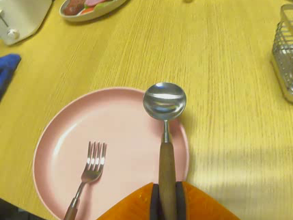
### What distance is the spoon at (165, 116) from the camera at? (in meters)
about 0.204 m

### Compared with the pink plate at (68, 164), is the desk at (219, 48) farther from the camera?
yes

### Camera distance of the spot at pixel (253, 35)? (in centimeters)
about 32.1 cm

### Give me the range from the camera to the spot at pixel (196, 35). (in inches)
about 14.0 in

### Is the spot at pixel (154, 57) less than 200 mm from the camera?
no

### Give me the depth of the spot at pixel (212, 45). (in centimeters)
about 33.2 cm

